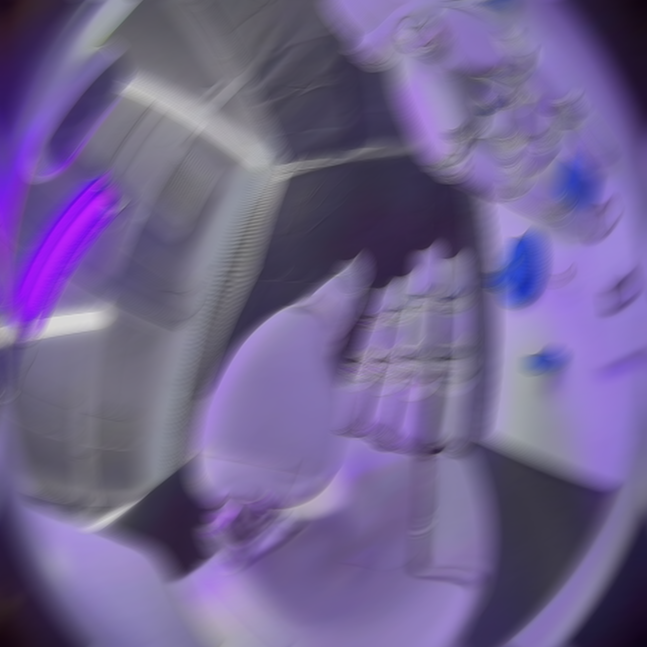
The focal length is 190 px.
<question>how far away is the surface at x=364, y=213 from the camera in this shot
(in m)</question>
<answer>0.90 m</answer>
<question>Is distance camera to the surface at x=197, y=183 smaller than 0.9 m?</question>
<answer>no</answer>
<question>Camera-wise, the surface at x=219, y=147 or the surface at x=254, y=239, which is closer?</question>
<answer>the surface at x=254, y=239</answer>
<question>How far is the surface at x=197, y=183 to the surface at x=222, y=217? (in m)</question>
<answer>0.52 m</answer>
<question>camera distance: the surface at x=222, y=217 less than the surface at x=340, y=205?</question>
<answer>no</answer>
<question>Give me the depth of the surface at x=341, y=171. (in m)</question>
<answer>1.07 m</answer>
